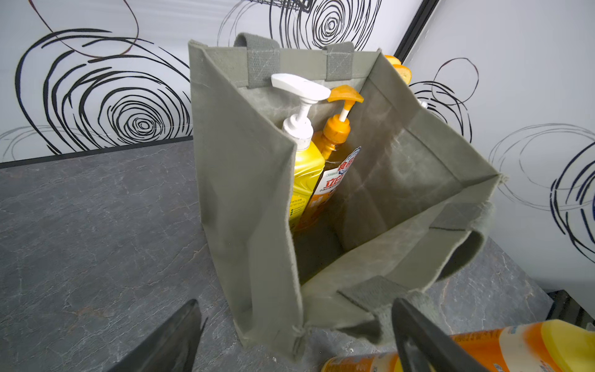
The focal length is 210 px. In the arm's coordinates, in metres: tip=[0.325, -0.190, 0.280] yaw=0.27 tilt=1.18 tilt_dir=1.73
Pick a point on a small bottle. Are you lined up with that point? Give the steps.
Small bottle: pixel (329, 140)
Spot straight below the gripper: (246, 352)
Offset right in the image ≈ 0.067 m
Offset up in the image ≈ 0.214 m
Image right, in the arm's axes = (cos(yaw), sin(yaw)) = (cos(0.27), sin(0.27)) = (0.964, 0.267)
Image up, in the arm's axes = (-sin(yaw), cos(yaw)) = (-0.267, 0.964)
Move = offset right · image right + offset up · image up = 0.067 · (0.964, 0.267) + 0.214 · (-0.267, 0.964) = (0.007, 0.224) m
Goal = tip + move = (0.325, -0.190) + (0.007, 0.224) = (0.332, 0.034) m
Distance to move = √(0.007² + 0.224²) = 0.224 m
Lined up (within 0.02 m)? 0.224 ≥ 0.02, so no
